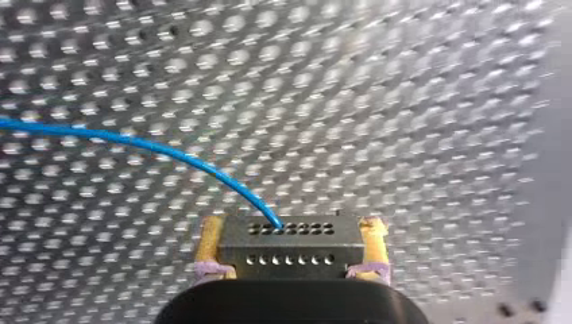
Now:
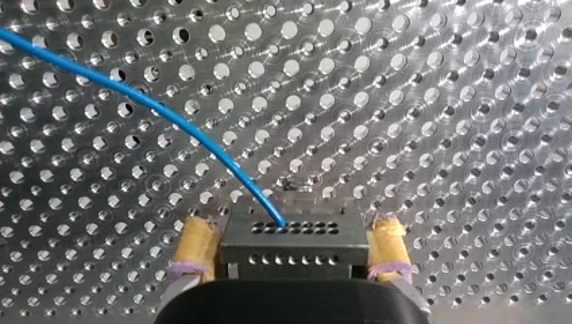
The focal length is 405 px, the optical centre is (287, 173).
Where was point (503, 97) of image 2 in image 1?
[421, 150]
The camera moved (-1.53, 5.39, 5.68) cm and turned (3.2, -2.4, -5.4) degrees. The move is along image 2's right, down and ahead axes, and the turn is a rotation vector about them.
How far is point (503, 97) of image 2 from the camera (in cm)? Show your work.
Match in image 1: (421, 150)
Lens distortion: small
Without the rotation = (421, 150) rotated by (-3.2, 2.4, 5.4) degrees = (440, 186)
Parallax in y = 186 − 97 = 89 px
Pixels from centre = 186 − 173 = 13 px
Depth = (focal length × move down − pixels from centre × move ahead) / parallax = (405 × 5.39 − 13 × 5.68) / 89 = (2182.95 − 73.84) / 89 = 2109.11 / 89 = 23.7 cm
